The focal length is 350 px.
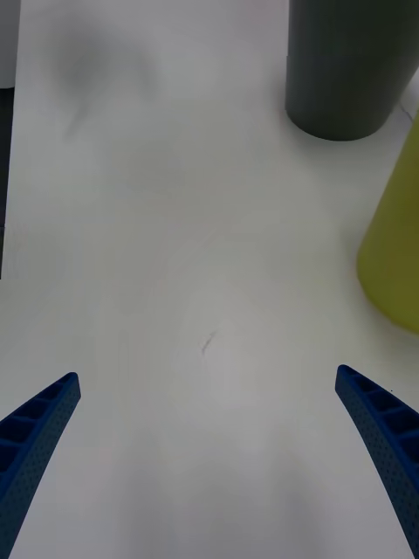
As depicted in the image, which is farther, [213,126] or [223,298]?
[213,126]

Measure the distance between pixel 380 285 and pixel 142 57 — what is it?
0.55 meters

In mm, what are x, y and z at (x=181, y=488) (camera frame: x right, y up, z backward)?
(-22, -187, -308)

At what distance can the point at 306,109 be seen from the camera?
47.0 cm

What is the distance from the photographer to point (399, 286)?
1.078 feet

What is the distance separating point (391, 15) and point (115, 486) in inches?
20.40

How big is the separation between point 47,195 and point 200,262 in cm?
23.0

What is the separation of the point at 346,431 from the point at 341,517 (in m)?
0.07

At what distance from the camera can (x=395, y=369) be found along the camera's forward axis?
35.2cm

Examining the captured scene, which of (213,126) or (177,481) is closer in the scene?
(177,481)

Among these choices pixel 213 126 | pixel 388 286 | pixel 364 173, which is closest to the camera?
pixel 388 286

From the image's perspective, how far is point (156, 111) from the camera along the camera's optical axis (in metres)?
0.53

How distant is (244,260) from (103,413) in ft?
0.75

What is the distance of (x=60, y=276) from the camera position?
403 mm

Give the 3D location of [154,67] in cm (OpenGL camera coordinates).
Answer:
(-8.8, 36.5, -57.8)

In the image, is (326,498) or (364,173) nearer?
(326,498)

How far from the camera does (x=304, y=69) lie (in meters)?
0.42

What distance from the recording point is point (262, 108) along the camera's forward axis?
1.733 feet

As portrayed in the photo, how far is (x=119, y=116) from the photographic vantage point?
0.52m

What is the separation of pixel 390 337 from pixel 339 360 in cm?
6.4

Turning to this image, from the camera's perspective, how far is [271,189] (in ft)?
1.51

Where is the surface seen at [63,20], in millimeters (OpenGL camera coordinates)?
(-269, 494, -640)

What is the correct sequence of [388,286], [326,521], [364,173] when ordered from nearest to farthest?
[326,521] → [388,286] → [364,173]
